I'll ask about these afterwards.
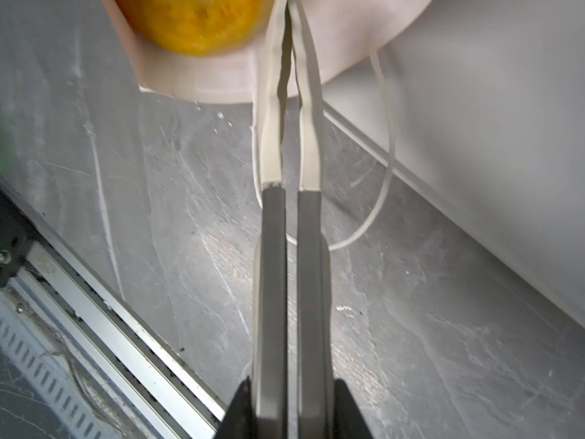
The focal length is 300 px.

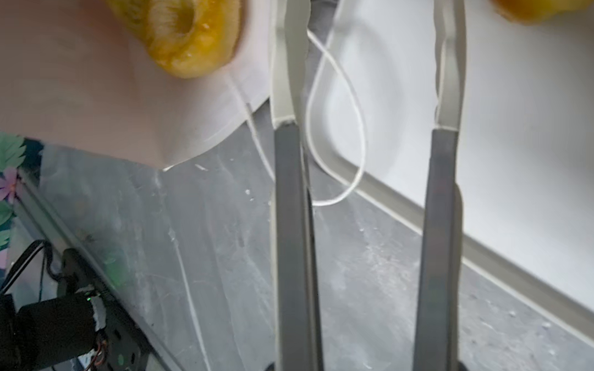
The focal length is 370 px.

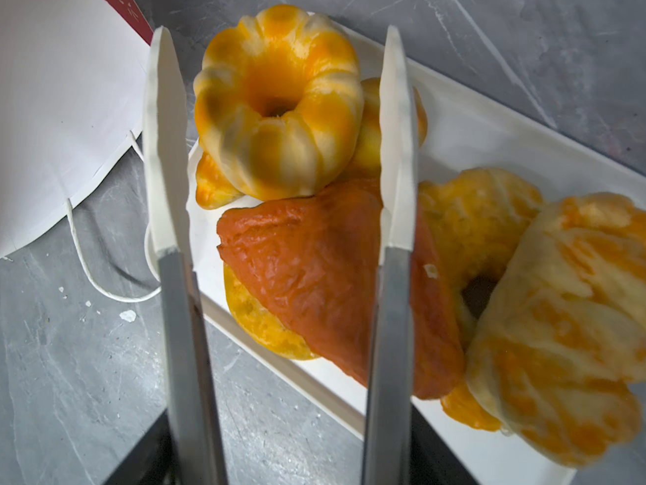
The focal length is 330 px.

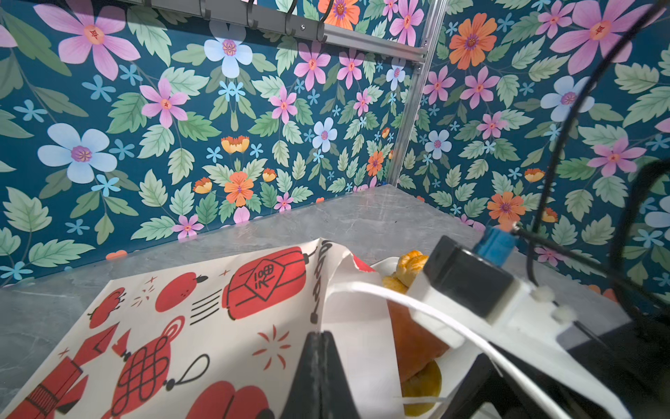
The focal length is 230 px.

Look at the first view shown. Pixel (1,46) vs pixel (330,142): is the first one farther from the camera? Yep.
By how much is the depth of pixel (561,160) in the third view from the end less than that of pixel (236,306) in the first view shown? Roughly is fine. 9cm.
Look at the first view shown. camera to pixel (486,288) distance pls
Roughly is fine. Approximately 20cm.
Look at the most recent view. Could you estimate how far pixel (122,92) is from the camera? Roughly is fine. Approximately 37cm.
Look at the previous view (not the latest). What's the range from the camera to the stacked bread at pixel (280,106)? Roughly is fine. Approximately 17cm.
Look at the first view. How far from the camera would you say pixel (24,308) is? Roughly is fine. Approximately 30cm.
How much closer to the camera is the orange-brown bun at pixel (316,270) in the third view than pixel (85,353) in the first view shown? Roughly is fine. 13cm.
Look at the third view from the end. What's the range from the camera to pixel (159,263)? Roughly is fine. Approximately 40cm.
